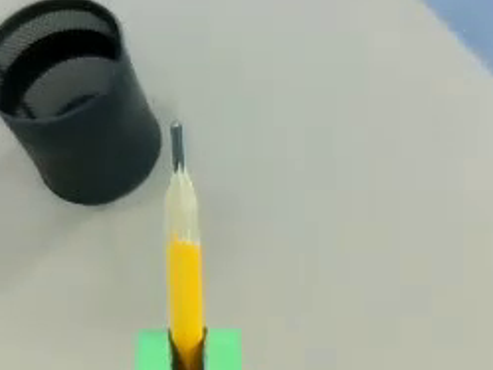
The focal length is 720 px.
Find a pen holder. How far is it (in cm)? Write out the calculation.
Location: (56, 78)
Endpoints: (16, 12), (140, 183)
Size in pixels = sqrt((140 - 16)^2 + (183 - 12)^2) = 211 px
True size ≈ 12.6 cm
Depth = focal length * true size / size in pixels = 720 * 12.6 / 211 = 43.0 cm
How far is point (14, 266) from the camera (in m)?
0.429
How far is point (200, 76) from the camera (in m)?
0.468
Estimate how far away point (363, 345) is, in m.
0.371
